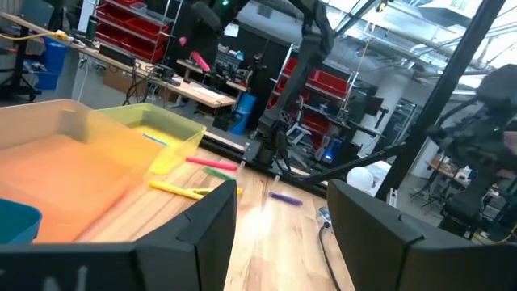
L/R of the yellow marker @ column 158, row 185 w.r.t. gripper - left
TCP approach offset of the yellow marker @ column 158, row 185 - 13 in
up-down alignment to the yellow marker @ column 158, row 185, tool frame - down by 7 in
